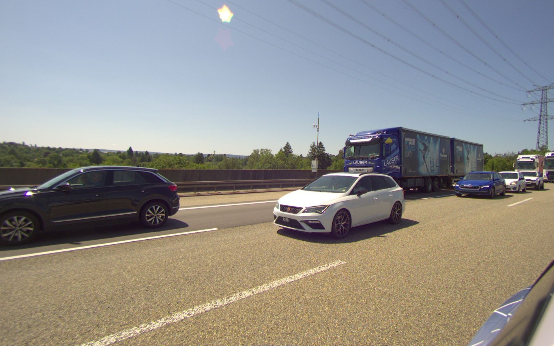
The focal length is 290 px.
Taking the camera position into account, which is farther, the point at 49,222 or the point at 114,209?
the point at 114,209

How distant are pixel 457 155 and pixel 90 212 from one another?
24279 millimetres

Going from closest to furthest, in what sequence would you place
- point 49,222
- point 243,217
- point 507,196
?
point 49,222
point 243,217
point 507,196

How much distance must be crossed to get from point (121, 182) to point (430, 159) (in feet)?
60.2

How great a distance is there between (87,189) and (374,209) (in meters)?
6.71

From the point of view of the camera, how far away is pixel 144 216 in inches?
279

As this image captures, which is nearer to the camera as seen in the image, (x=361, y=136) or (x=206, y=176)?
(x=361, y=136)

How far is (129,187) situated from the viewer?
6.86 metres

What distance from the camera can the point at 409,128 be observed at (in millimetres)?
17148

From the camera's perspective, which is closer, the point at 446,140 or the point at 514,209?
the point at 514,209

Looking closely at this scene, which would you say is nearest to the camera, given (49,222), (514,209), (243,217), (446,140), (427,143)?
(49,222)

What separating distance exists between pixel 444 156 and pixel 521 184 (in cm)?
502

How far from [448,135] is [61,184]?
2312 centimetres

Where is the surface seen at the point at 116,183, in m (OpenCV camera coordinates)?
(-4.36, 0.37, 7.97)

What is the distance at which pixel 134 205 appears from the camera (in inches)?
270

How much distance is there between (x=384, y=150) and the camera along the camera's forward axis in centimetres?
1554

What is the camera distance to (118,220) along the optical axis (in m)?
6.70

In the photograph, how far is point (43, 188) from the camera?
232 inches

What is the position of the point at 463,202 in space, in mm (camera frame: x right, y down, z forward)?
(8732, 1443, 13133)

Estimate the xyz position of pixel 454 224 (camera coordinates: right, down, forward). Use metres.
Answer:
(5.03, 1.45, 7.94)

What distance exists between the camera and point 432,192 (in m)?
18.6

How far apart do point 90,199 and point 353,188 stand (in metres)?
6.39

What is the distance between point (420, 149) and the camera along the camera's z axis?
59.5 ft
